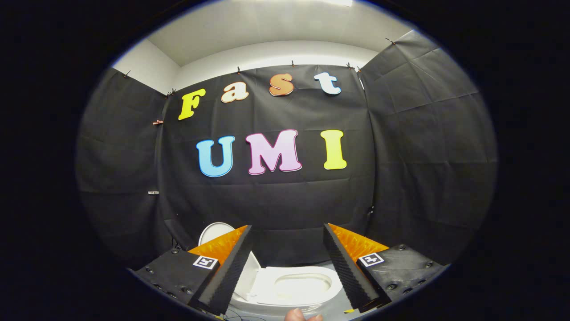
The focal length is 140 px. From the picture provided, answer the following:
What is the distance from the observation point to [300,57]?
41.56 inches

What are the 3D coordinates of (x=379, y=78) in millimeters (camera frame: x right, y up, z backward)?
(752, 809, -799)

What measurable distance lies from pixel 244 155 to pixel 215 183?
1.101ft

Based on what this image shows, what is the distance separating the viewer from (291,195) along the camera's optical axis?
96.0 centimetres

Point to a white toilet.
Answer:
(293, 285)

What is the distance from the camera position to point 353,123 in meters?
0.995

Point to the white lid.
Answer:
[214, 232]

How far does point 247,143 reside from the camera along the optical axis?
973mm

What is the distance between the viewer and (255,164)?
96.5 cm

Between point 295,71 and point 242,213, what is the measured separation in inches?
55.59

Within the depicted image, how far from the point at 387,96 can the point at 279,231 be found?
1.441 metres

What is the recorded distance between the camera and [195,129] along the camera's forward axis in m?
0.968

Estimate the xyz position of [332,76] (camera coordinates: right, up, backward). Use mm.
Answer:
(392, 901, -1025)

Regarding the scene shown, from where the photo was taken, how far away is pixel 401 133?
0.742m

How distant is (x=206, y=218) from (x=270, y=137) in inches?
35.98

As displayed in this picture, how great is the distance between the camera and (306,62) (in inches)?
41.33
